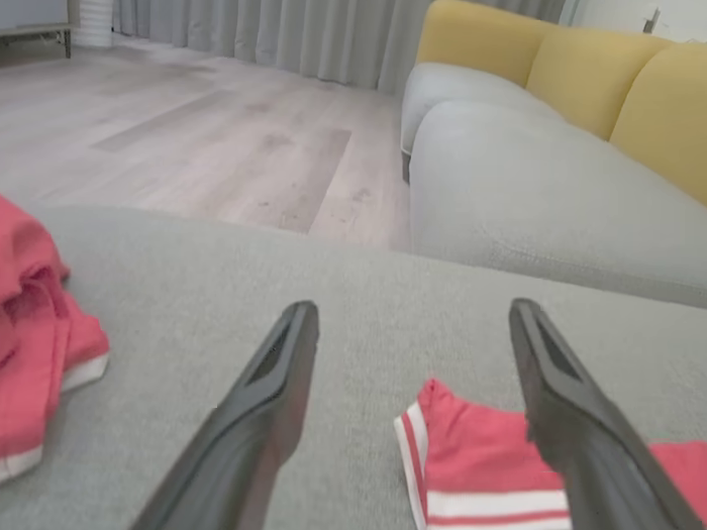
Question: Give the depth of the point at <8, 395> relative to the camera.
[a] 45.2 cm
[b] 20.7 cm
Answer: b

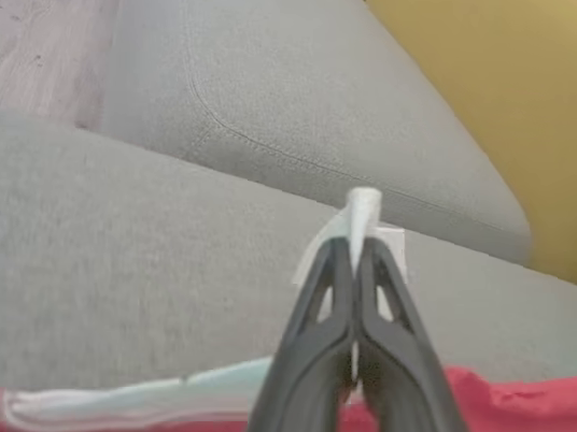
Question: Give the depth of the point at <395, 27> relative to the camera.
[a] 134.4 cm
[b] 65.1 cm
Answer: a

